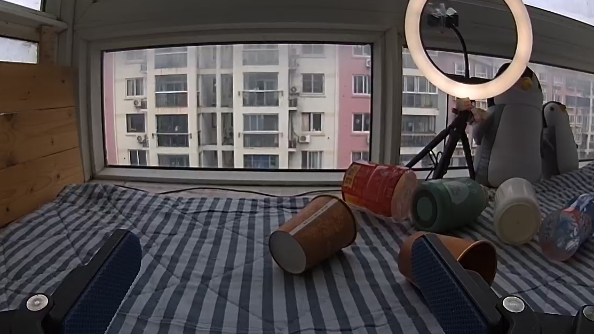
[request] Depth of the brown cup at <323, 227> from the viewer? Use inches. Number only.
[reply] 13.5
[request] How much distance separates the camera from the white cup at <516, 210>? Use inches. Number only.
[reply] 13.4
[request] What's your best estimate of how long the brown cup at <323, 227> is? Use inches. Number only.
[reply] 4.1
